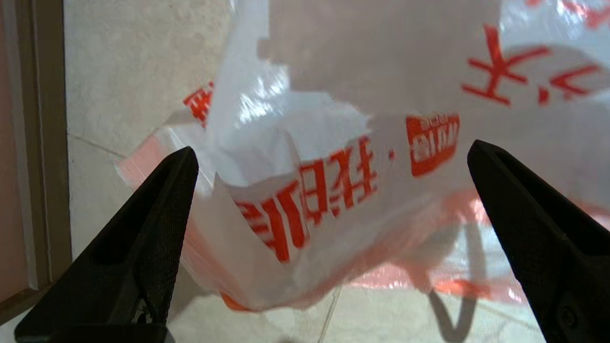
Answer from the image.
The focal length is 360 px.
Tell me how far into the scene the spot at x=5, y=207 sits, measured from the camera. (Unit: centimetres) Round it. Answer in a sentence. The spot at x=5, y=207 has a depth from the camera of 34 centimetres.
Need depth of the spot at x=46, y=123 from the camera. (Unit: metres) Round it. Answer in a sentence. From the lens, the spot at x=46, y=123 is about 0.34 metres away.
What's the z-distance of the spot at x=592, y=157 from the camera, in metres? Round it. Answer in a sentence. From the viewpoint of this photo, the spot at x=592, y=157 is 0.20 metres away.
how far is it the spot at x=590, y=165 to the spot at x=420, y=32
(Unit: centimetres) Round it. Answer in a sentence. In the real scene, the spot at x=590, y=165 and the spot at x=420, y=32 are separated by 12 centimetres, point to point.
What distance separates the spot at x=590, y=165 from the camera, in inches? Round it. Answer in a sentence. From where the picture was taken, the spot at x=590, y=165 is about 8 inches away.
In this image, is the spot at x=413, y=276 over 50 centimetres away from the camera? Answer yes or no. no
